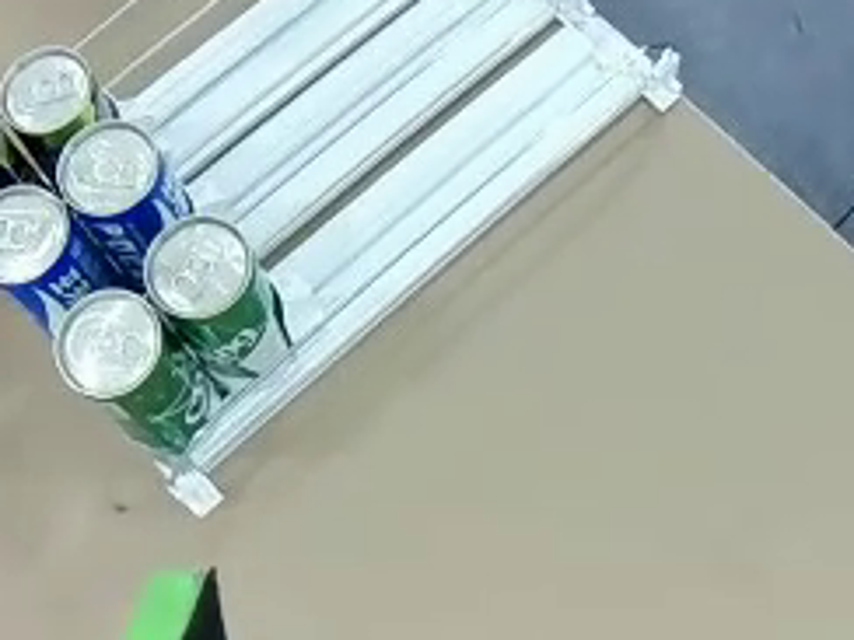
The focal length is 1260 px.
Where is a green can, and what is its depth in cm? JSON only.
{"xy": [208, 281], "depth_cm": 56.8}
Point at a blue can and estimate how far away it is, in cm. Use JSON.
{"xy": [29, 246], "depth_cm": 57.0}
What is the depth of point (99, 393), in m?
0.547
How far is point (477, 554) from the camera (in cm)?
66.6
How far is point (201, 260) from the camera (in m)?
0.571
